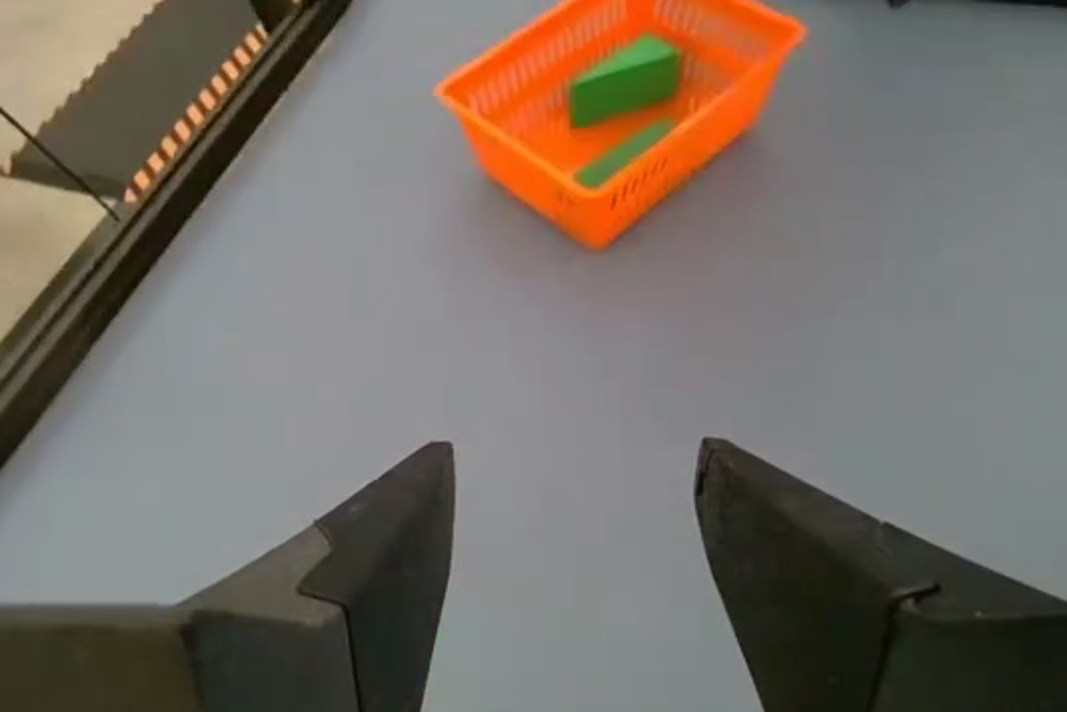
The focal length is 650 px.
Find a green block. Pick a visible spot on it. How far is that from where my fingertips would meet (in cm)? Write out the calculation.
Where the fingertips would meet: pixel (575, 480), depth ≈ 11.0 cm
Green block: pixel (626, 83), depth ≈ 34.8 cm
Ahead = object depth - fingertip depth = 34.8 - 11.0 = 23.8 cm
Right of the fingertips ≈ 5.0 cm
Down from the fingertips ≈ -17.2 cm
Straight-line distance = sqrt(ahead^2 + right^2 + down^2) = sqrt(23.8^2 + 5.0^2 + (-17.2)^2) = 29.8 cm
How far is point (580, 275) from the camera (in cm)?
32.6
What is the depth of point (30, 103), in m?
2.024
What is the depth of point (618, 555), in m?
0.258
